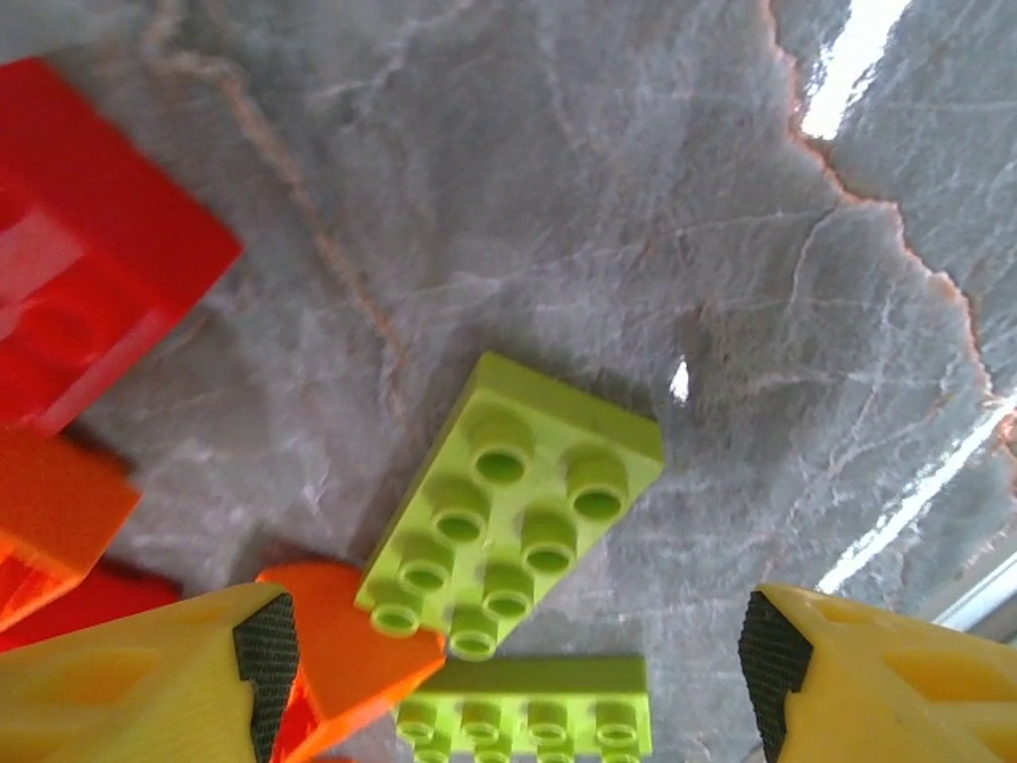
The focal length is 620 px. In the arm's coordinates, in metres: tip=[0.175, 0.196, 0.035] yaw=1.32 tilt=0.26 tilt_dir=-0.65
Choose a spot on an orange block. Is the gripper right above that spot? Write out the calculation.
Orange block: pixel (48, 517)
Going straight down, the gripper lands at: (524, 543)
Gap right in the picture ~ -0.078 m
Gap up in the picture ~ 0.006 m
Picture right, in the arm's axes = (cos(yaw), sin(yaw)) = (cos(1.32), sin(1.32)) = (0.248, 0.969)
Picture up, in the arm's axes = (-sin(yaw), cos(yaw)) = (-0.969, 0.248)
Move = gap right * picture right + gap up * picture up = -0.078 * (0.248, 0.969) + 0.006 * (-0.969, 0.248) = (-0.025, -0.074) m
Target = tip + move = (0.175, 0.196) + (-0.025, -0.074) = (0.150, 0.122) m
Length of the move = sqrt((-0.025)**2 + (-0.074)**2) = 0.078 m
Lined up (within 0.02 m)? 0.078 >= 0.02, so no
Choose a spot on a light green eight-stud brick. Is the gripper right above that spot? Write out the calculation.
Light green eight-stud brick: pixel (509, 509)
Going straight down, the gripper lands at: (524, 543)
Gap right in the picture ~ -0.003 m
Gap up in the picture ~ 0.005 m
Picture right, in the arm's axes = (cos(yaw), sin(yaw)) = (cos(1.32), sin(1.32)) = (0.248, 0.969)
Picture up, in the arm's axes = (-sin(yaw), cos(yaw)) = (-0.969, 0.248)
Move = gap right * picture right + gap up * picture up = -0.003 * (0.248, 0.969) + 0.005 * (-0.969, 0.248) = (-0.006, -0.002) m
Target = tip + move = (0.175, 0.196) + (-0.006, -0.002) = (0.169, 0.194) m
Length of the move = sqrt((-0.006)**2 + (-0.002)**2) = 0.006 m
Lined up (within 0.02 m)? 0.006 < 0.02, so yes
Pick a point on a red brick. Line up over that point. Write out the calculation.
Red brick: pixel (80, 239)
Going straight down, the gripper lands at: (524, 543)
Gap right in the picture ~ -0.048 m
Gap up in the picture ~ 0.056 m
Picture right, in the arm's axes = (cos(yaw), sin(yaw)) = (cos(1.32), sin(1.32)) = (0.248, 0.969)
Picture up, in the arm's axes = (-sin(yaw), cos(yaw)) = (-0.969, 0.248)
Move = gap right * picture right + gap up * picture up = -0.048 * (0.248, 0.969) + 0.056 * (-0.969, 0.248) = (-0.066, -0.033) m
Target = tip + move = (0.175, 0.196) + (-0.066, -0.033) = (0.109, 0.163) m
Length of the move = sqrt((-0.066)**2 + (-0.033)**2) = 0.074 m
Lined up before the move (within 0.02 m)? 0.074 >= 0.02, so no
